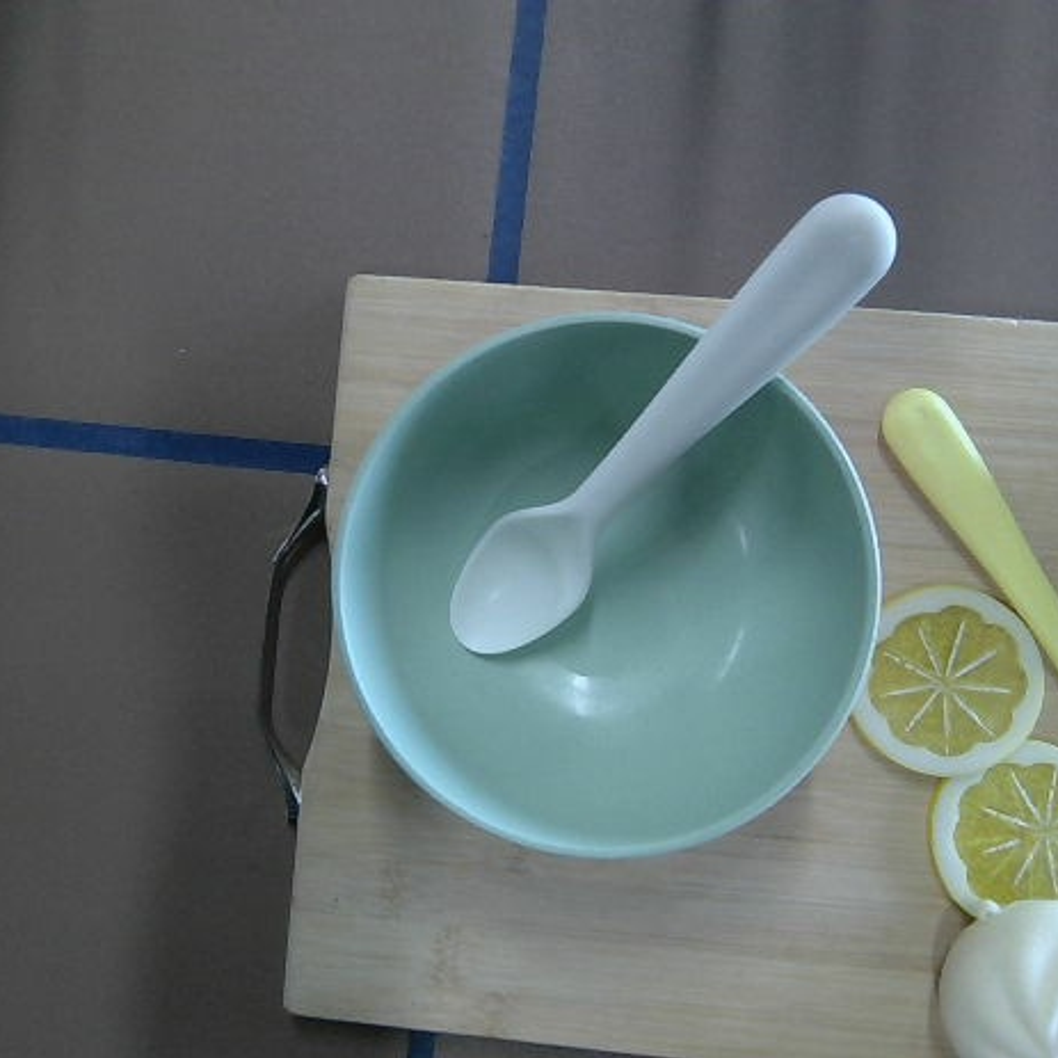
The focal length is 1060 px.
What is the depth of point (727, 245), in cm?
34.9
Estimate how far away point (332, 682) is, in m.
0.34
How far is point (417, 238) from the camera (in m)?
0.35
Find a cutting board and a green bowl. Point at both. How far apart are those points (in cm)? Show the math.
Cutting board: at (782, 947), depth ≈ 33.0 cm
Green bowl: at (650, 725), depth ≈ 29.9 cm
Gap across the image ≈ 8.7 cm
Depth gap = 33.0 − 29.9 = 3.1 cm
Distance = √(gap across the image² + depth gap²) = √(8.7² + 3.1²) = 9.2 cm
